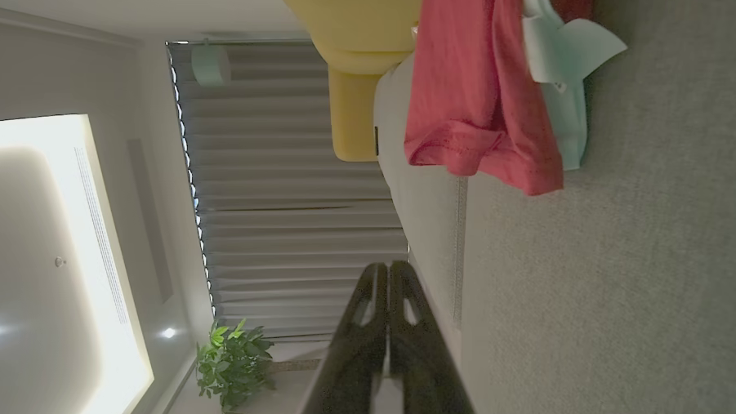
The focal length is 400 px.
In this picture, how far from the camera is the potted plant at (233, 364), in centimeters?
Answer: 344.7 cm or so.
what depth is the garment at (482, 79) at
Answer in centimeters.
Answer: 19.3 cm or so.
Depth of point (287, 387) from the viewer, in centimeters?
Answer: I'd say 366.5 cm.
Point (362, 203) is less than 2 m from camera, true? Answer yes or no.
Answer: No.
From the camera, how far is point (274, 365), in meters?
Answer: Maybe 3.635 m.
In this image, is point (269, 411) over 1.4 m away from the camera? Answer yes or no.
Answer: Yes.
